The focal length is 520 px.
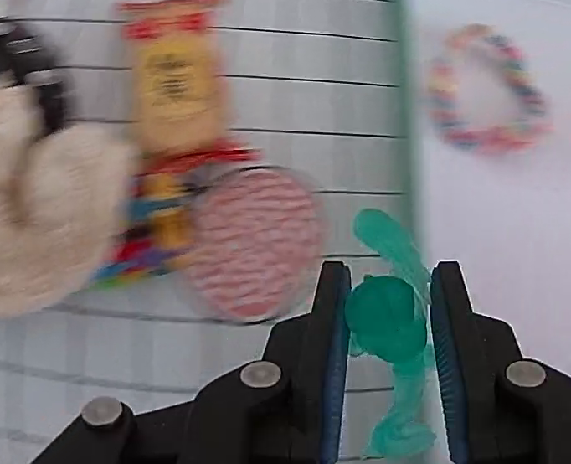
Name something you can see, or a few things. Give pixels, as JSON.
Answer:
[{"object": "bracelet", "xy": [488, 90]}]

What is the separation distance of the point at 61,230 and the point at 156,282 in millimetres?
52

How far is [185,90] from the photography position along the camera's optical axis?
213mm

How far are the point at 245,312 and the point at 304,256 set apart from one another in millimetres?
36

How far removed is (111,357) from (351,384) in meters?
0.101

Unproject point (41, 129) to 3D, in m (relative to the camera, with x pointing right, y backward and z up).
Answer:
(-0.102, -0.193, 0.037)

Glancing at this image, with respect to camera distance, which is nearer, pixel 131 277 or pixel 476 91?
pixel 131 277

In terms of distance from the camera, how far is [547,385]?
0.074m

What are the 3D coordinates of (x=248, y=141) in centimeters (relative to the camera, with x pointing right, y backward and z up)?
(-1.8, -23.8, 4.1)

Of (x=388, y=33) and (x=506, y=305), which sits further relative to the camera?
(x=388, y=33)

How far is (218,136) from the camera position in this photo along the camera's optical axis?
0.214 metres

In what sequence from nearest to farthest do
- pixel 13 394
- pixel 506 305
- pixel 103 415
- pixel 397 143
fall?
pixel 103 415 < pixel 13 394 < pixel 506 305 < pixel 397 143

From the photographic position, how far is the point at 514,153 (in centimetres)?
24.4

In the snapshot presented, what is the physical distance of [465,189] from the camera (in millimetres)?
237

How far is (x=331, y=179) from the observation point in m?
0.236

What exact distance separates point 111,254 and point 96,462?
12.7 centimetres

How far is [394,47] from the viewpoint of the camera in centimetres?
26.0

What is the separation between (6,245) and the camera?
18.3 cm
